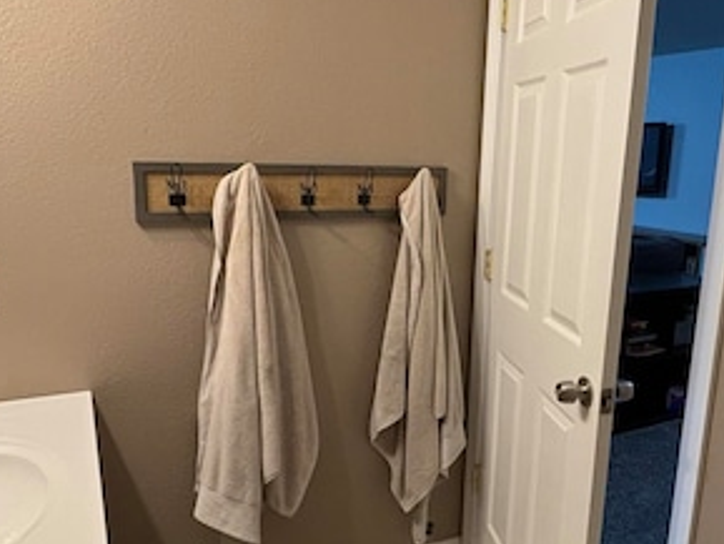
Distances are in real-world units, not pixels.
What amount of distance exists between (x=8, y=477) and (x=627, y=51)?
1.43 meters

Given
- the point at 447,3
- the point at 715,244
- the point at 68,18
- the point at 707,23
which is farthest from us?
the point at 707,23

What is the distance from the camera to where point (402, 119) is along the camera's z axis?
5.73 ft

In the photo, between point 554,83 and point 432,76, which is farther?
point 432,76

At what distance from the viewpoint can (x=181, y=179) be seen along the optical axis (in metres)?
1.55

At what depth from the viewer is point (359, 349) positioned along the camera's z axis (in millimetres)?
1830

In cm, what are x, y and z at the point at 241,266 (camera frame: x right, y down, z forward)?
(-28, -1, 153)

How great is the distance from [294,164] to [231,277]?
35cm

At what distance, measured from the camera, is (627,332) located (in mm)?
3022

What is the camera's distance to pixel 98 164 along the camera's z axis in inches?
59.0

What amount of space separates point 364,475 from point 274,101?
3.75 feet

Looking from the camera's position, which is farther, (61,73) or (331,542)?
(331,542)

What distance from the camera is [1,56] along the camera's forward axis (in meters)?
1.39

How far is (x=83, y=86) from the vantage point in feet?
4.78

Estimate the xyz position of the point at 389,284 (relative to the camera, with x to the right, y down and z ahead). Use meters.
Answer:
(0.09, 0.04, 1.81)

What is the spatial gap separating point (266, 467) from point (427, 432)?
0.49m

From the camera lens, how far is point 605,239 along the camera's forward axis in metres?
1.15

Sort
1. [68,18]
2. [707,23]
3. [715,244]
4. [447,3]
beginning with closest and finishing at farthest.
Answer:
1. [715,244]
2. [68,18]
3. [447,3]
4. [707,23]

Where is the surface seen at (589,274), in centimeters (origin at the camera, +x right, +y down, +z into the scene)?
(46, 1, 121)

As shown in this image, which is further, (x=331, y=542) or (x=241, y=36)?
(x=331, y=542)

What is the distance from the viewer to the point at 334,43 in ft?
5.37

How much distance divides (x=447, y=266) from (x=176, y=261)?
77cm

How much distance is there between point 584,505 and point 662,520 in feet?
4.56
